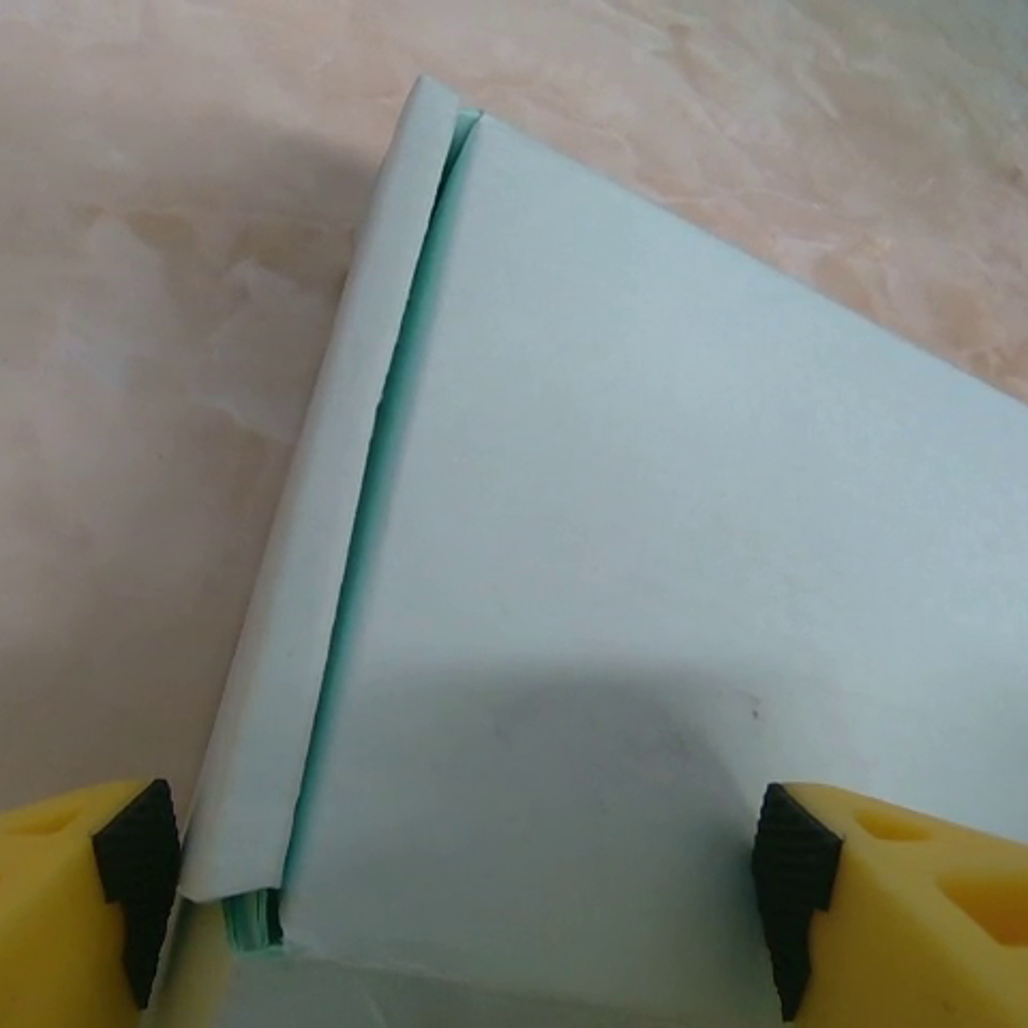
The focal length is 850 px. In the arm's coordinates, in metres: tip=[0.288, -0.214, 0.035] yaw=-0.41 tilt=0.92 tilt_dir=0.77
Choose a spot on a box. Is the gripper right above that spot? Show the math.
Box: at (686, 557)
Where the gripper would land: (464, 828)
Error right in the image ≈ 0.021 m
Error up in the image ≈ 0.030 m
Image right, in the arm's axes = (cos(yaw), sin(yaw)) = (cos(-0.41), sin(-0.41)) = (0.917, -0.399)
Image up, in the arm's axes = (-sin(yaw), cos(yaw)) = (0.399, 0.917)
Move = error right * image right + error up * image up = 0.021 * (0.917, -0.399) + 0.030 * (0.399, 0.917) = (0.031, 0.019) m
New position = tip + move = (0.288, -0.214) + (0.031, 0.019) = (0.319, -0.195) m
Distance to move = sqrt(0.031^2 + 0.019^2) = 0.036 m
Lined up (within 0.02 m)? 0.036 >= 0.02, so no
